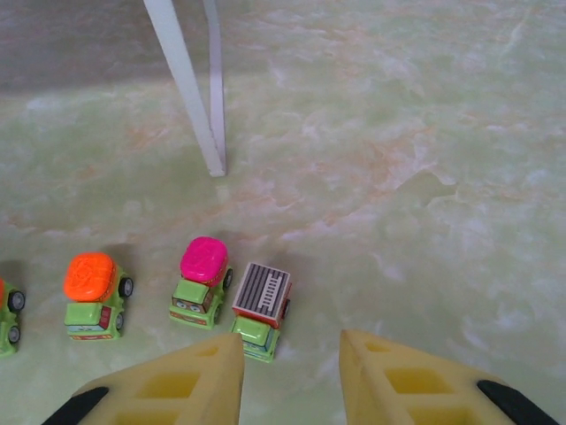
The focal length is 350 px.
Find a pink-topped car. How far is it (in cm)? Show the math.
Position in the image: (197, 300)
Edges: (192, 324), (214, 238)
Span in the image = √((214 - 192)² + (324 - 238)²) = 89 px
Physical span ≈ 5.4 cm
Distance from the camera = focal length × physical span / span in the image = 350 × 5.4 / 89 = 21.2 cm
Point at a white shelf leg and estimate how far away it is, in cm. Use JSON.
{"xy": [173, 43], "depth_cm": 17.0}
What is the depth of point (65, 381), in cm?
20.7
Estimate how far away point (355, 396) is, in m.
0.076
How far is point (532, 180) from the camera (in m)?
0.271
